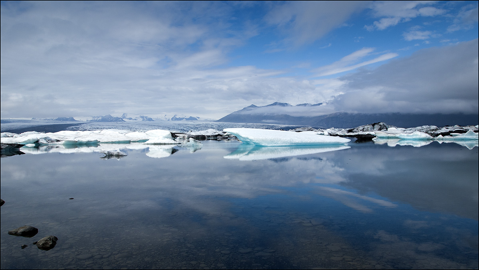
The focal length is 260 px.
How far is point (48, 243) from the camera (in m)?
2.31
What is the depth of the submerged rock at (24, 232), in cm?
258.4
